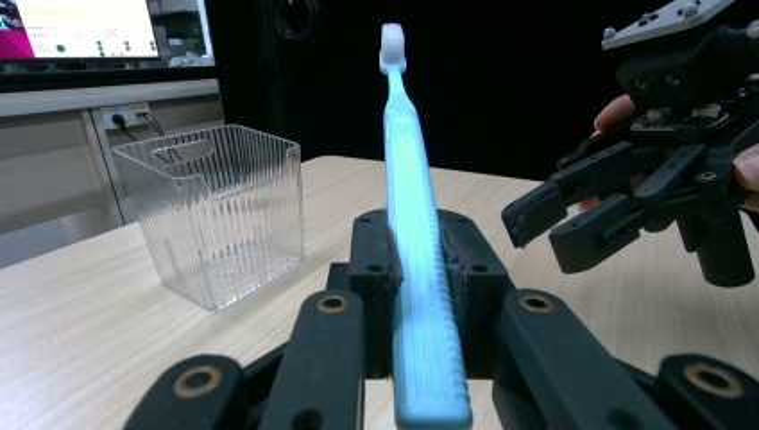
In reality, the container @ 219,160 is twelve centimetres wide.
